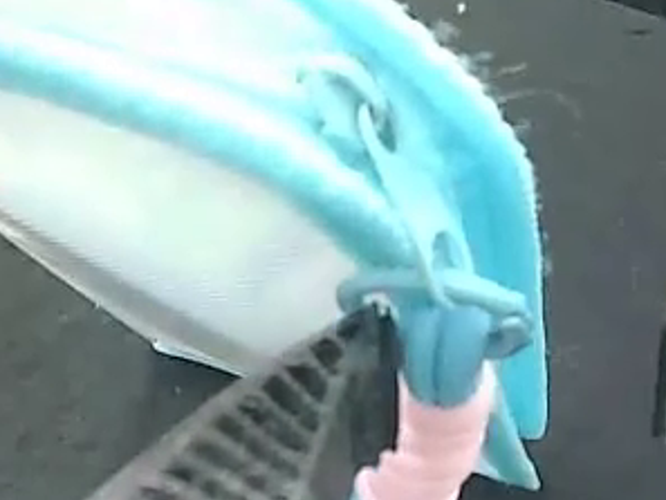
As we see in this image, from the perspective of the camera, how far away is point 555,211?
1.124ft

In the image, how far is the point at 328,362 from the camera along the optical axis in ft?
0.395

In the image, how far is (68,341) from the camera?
0.306 m

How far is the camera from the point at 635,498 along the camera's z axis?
26.7 cm

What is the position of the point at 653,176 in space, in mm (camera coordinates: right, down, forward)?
(115, -26, 355)

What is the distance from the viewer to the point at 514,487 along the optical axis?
0.884 feet

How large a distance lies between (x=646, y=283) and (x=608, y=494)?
0.259 feet

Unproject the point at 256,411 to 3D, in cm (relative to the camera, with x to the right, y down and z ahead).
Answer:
(-0.8, 1.7, 11.0)

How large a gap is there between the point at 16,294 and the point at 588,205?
0.184 meters

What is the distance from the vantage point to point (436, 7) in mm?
430

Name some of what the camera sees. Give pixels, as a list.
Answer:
- pink bead (415,463)

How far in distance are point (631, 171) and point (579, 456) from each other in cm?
12.3

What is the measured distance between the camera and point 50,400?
0.292 metres

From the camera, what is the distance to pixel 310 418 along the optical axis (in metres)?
0.110

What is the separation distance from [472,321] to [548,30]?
12.34 inches
